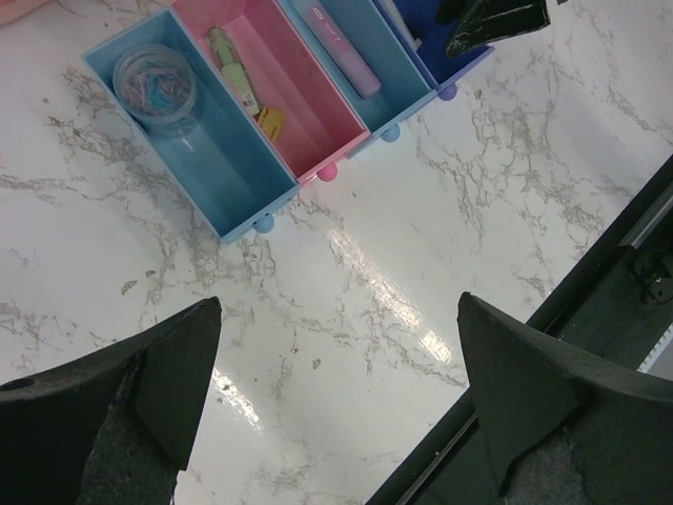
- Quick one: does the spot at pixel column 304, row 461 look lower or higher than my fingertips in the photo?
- lower
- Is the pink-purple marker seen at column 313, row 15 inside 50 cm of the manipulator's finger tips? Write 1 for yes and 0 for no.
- 1
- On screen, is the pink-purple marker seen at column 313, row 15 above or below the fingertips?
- above
